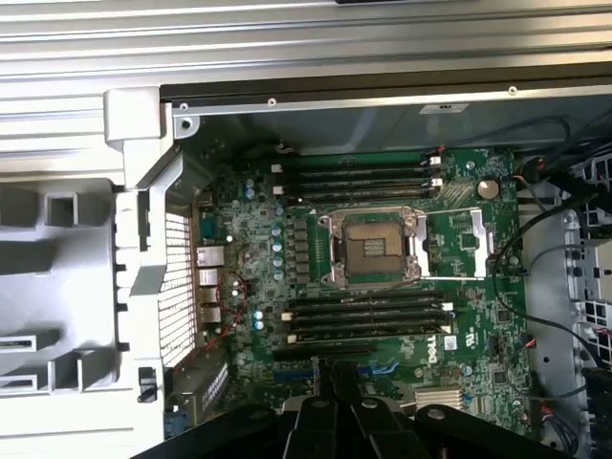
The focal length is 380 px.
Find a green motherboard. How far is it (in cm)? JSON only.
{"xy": [266, 207], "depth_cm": 36.0}
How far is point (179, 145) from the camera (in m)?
0.221
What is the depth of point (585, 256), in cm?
35.0
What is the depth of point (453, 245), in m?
0.364
